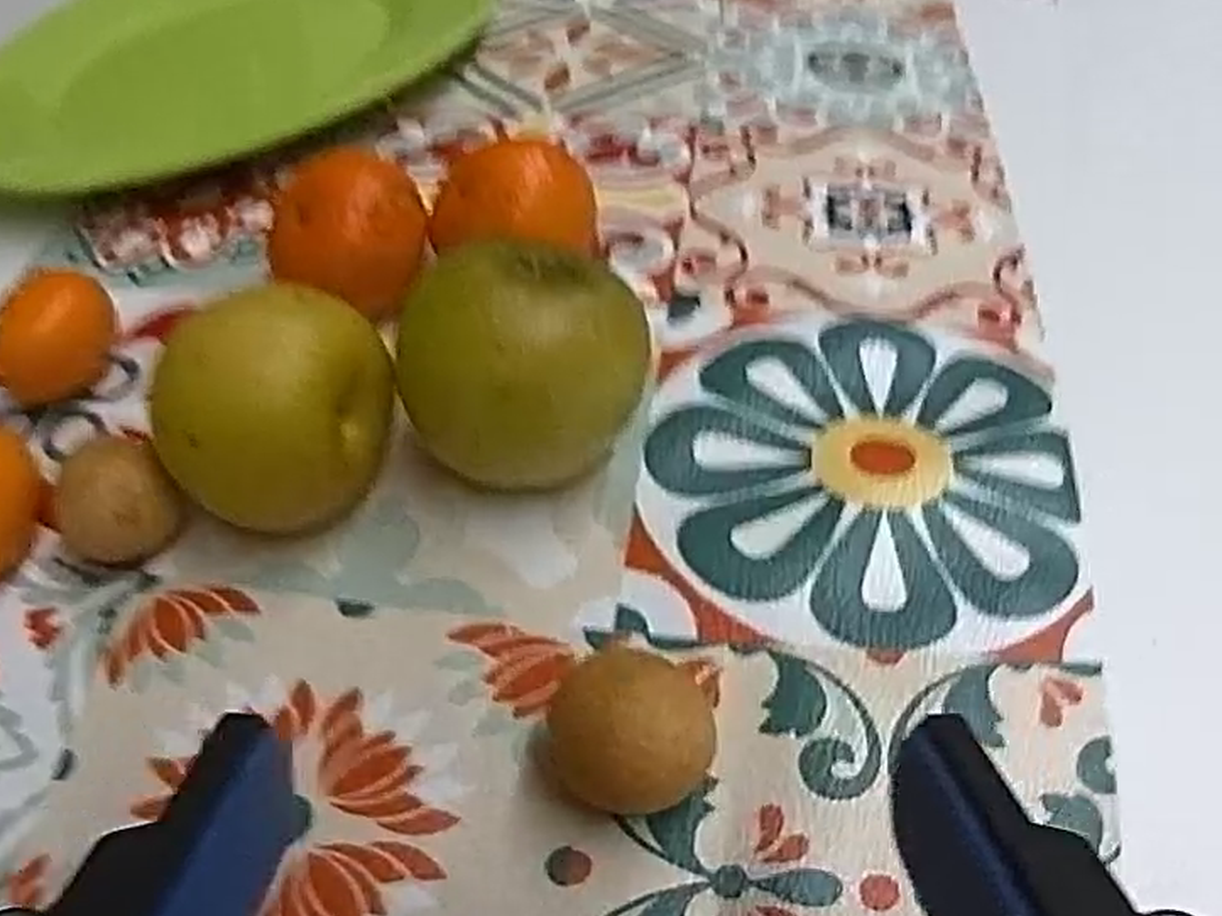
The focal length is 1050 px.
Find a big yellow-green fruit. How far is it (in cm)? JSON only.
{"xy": [524, 343], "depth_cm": 18.4}
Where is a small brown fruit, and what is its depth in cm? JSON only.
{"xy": [627, 741], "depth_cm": 15.3}
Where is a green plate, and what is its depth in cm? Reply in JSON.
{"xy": [215, 54], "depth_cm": 36.8}
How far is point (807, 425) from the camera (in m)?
0.22
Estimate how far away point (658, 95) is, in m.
0.32
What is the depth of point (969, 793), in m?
0.10
